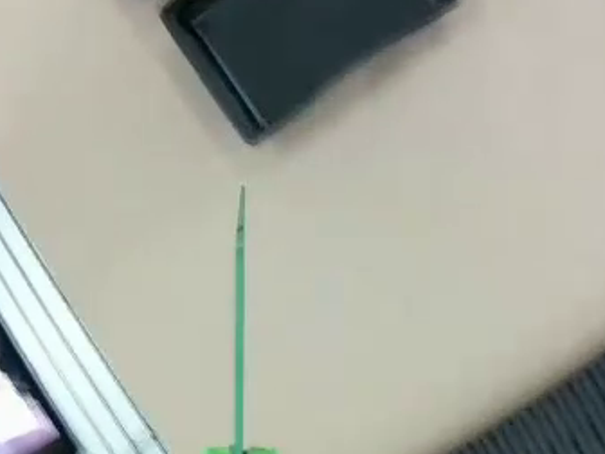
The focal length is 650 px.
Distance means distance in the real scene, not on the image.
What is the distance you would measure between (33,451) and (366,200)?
1.534 feet

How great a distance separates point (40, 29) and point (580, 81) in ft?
1.524

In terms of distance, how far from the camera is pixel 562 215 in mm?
434

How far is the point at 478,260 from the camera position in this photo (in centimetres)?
44.9

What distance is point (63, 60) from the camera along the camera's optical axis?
1.787ft

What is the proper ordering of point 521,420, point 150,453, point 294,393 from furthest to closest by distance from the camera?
point 150,453
point 294,393
point 521,420

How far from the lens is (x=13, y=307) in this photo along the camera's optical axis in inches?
27.92

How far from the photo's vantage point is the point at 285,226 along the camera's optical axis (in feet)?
1.593

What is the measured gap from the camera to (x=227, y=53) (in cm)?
50.1

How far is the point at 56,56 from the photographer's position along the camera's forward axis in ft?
1.794

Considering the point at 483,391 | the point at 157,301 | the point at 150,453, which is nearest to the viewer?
the point at 483,391

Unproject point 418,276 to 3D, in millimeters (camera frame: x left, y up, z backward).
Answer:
(-84, -34, -459)

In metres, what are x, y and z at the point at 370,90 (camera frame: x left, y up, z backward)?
(-0.051, 0.102, -0.475)

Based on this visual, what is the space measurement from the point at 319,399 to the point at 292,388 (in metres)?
0.022

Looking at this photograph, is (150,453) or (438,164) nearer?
(438,164)

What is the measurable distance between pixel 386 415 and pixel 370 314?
7.5cm

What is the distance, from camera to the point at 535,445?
40.8cm

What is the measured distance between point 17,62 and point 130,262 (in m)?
0.231

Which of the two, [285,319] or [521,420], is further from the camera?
[285,319]

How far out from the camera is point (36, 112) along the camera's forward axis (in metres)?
0.550

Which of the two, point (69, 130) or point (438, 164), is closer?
point (438, 164)

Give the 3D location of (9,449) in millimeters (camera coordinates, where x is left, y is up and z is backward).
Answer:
(322, -241, -630)

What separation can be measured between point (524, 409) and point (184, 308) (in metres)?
0.270
